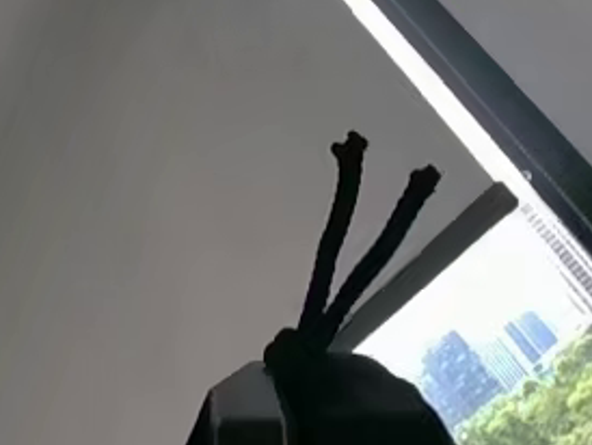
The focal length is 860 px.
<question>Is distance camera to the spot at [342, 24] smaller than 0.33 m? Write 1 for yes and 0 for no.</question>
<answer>0</answer>
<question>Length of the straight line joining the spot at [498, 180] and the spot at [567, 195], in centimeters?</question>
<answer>~5 cm</answer>
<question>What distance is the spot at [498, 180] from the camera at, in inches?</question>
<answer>~26 in</answer>
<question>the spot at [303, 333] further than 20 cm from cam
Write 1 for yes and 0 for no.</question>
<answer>0</answer>
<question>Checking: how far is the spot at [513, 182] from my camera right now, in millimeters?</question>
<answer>~653 mm</answer>
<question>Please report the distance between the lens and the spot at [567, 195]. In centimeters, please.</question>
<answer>~62 cm</answer>
